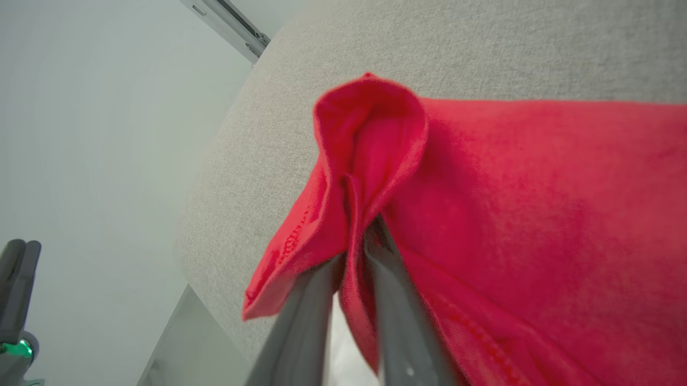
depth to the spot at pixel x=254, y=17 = 999mm
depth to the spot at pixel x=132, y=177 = 754mm
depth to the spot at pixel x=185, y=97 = 792mm
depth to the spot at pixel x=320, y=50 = 366mm
